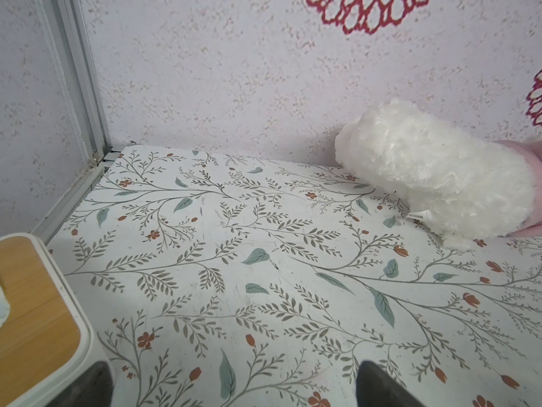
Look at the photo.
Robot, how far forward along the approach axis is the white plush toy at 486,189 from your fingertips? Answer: 18.0 cm
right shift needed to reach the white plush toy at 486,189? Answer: Yes
